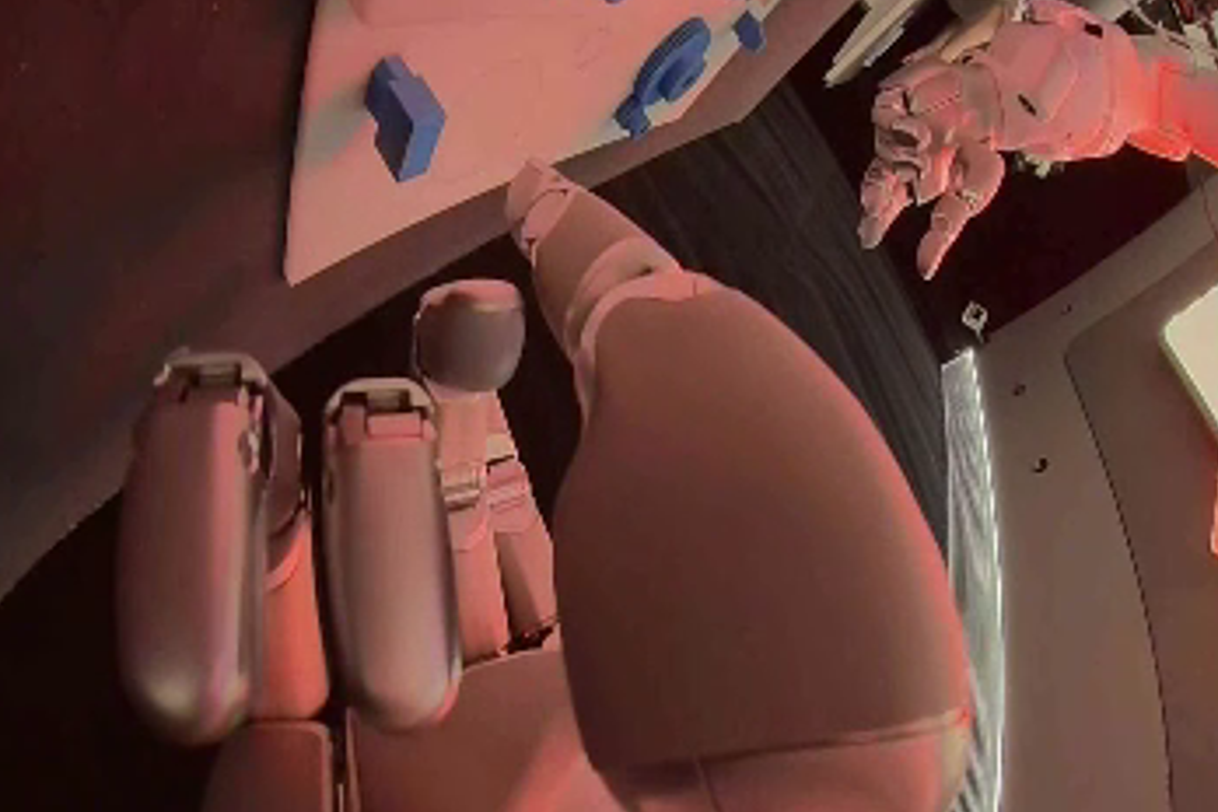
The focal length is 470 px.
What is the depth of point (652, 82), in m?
0.278
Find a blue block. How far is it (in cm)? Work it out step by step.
Position in the image: (407, 117)
Edge pixels: (378, 65), (428, 165)
Apparent size = √((428 - 378)² + (165 - 65)²) = 112 px
Actual size ≈ 3.1 cm
Distance from the camera = focal length · actual size / apparent size = 470 · 3.1 / 112 = 13.0 cm
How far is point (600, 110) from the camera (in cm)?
29.0
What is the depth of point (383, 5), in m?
0.094
